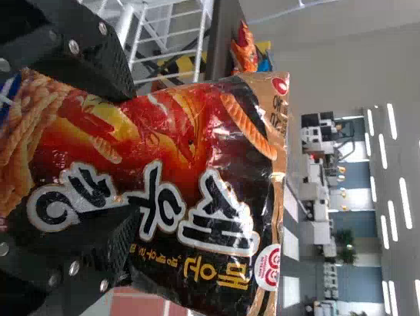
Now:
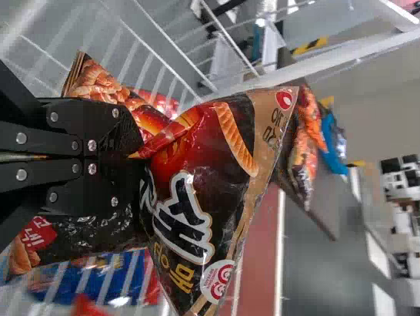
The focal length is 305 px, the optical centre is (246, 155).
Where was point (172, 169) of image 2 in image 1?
moved
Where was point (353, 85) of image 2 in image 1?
[292, 32]
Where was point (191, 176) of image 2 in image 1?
moved
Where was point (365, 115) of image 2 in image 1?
[298, 66]
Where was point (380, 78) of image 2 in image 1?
[319, 28]
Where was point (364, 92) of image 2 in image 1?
[301, 41]
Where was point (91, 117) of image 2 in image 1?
moved
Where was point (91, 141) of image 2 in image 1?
moved
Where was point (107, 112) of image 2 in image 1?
moved
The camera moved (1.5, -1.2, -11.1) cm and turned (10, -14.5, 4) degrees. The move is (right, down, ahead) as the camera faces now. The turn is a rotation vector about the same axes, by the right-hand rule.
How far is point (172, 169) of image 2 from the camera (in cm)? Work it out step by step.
In image 1: it moved, so can't triangulate
Estimated depth ≈ 14.4 cm
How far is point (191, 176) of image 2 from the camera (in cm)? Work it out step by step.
In image 1: it moved, so can't triangulate
Estimated depth ≈ 14.1 cm
